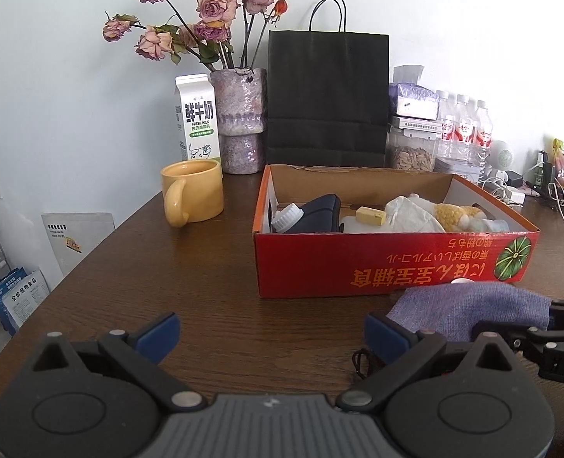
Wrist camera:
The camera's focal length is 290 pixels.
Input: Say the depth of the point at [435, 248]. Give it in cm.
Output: About 24.3 cm from the camera.
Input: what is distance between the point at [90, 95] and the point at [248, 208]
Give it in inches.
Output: About 27.4 in, straight-line.
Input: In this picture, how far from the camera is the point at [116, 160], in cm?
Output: Roughly 78.1 cm from the viewpoint.
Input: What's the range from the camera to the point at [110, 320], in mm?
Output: About 238 mm.
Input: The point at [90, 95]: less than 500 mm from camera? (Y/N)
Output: N
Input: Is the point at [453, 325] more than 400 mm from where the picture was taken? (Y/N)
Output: N
